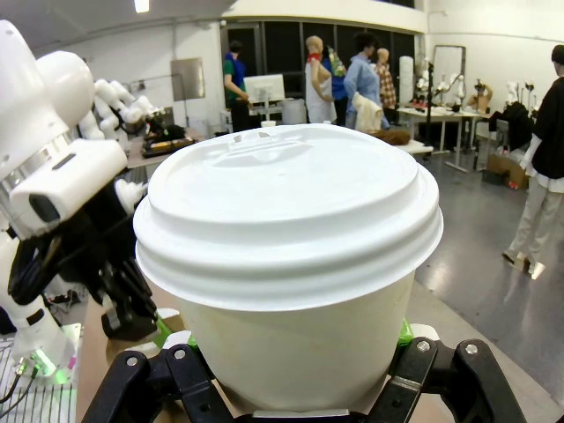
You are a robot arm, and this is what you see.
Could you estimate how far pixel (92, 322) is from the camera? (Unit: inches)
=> 25.4 in
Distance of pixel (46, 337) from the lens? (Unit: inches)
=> 24.3 in
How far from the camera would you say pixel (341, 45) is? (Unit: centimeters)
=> 605.1 cm
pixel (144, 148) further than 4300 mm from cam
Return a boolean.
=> false
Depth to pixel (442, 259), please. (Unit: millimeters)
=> 2366 mm
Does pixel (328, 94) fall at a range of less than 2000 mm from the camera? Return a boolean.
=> false
